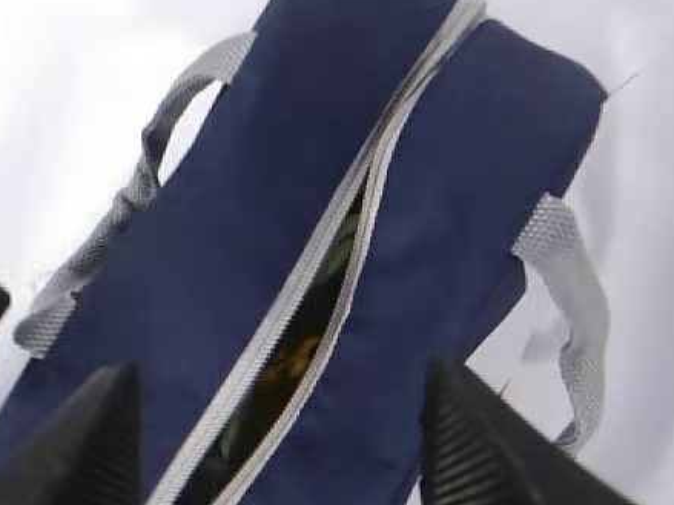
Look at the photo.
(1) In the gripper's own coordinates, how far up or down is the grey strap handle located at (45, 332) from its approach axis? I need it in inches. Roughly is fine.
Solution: 2 inches down
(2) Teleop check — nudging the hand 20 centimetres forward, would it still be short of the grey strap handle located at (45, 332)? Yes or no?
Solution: no
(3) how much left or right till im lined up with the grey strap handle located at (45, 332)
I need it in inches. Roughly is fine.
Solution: 3 inches left
